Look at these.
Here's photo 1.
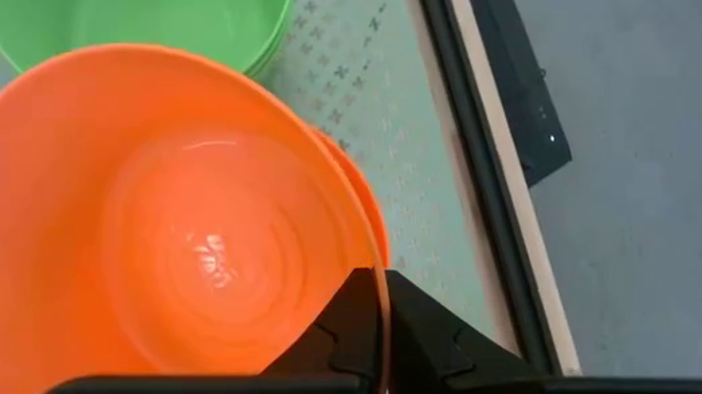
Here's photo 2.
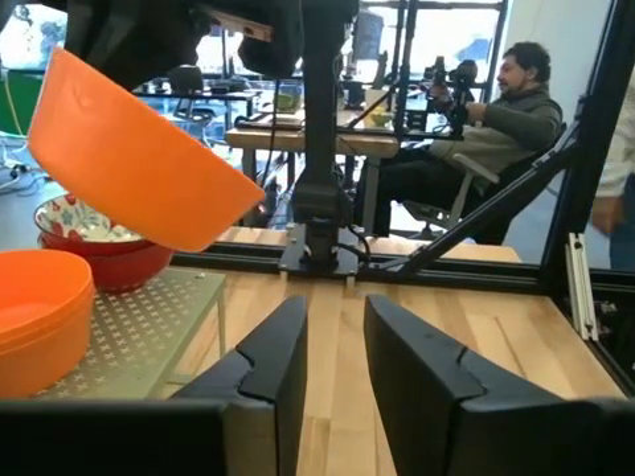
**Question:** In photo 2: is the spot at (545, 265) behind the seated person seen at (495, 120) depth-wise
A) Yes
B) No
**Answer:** B)

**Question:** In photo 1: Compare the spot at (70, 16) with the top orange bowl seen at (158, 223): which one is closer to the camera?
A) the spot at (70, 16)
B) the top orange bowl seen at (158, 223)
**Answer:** B)

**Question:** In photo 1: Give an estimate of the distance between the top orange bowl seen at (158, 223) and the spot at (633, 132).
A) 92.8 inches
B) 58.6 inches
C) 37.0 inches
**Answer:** B)

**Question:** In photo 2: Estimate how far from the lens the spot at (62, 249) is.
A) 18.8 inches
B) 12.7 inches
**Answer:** B)

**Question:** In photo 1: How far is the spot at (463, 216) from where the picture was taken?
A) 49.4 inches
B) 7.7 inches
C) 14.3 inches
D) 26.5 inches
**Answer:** C)

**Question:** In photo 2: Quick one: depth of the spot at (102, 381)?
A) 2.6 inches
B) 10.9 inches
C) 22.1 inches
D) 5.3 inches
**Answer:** B)

